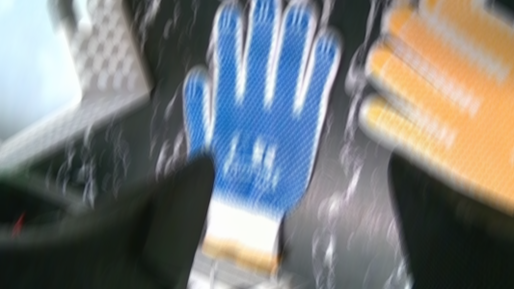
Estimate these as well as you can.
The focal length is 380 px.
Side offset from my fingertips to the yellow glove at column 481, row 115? Around 0.116 m right.
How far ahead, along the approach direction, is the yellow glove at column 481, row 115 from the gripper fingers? About 0.075 m, forward only.
